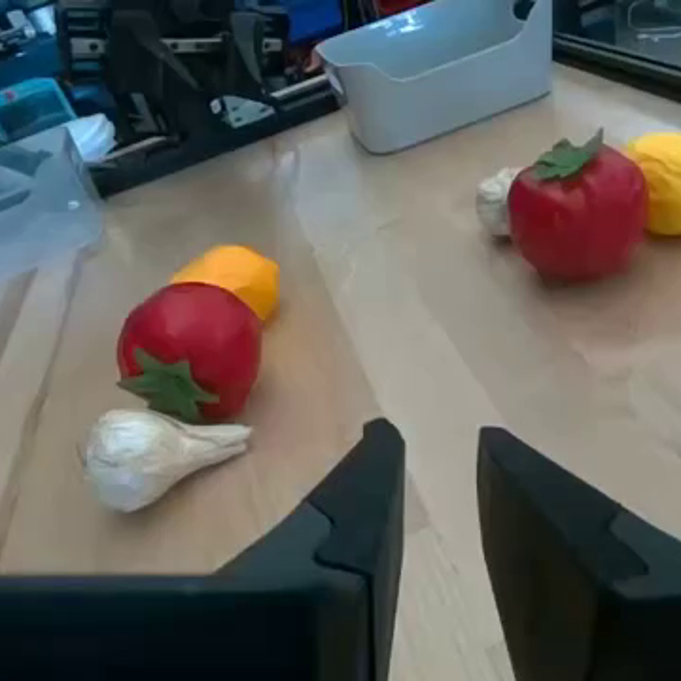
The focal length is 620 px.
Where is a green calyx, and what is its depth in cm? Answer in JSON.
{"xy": [165, 386], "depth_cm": 28.4}
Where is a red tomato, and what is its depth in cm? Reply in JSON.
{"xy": [193, 328], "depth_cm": 28.2}
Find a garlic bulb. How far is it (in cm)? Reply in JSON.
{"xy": [148, 451], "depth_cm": 25.8}
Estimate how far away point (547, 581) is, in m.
0.07
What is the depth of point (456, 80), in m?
0.51
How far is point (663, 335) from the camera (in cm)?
27.6
